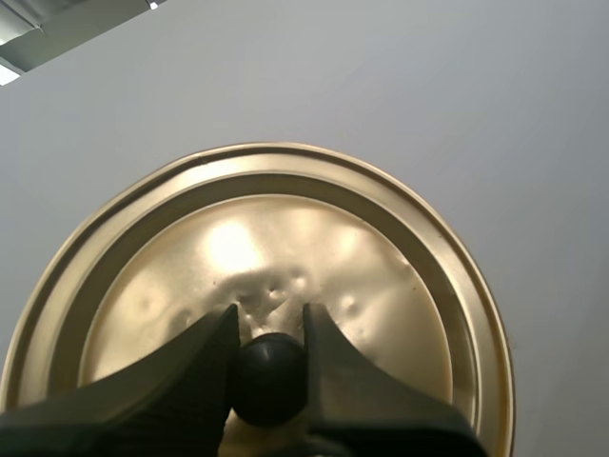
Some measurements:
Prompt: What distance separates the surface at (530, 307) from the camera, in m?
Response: 0.336 m.

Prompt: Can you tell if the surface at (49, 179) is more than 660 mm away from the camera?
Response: No.

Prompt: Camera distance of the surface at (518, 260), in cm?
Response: Maybe 34.2 cm.

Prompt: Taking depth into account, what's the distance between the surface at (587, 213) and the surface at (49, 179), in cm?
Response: Looks like 49.8 cm.

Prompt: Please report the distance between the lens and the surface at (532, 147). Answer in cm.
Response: Roughly 36.6 cm.

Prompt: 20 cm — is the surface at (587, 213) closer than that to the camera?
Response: No.

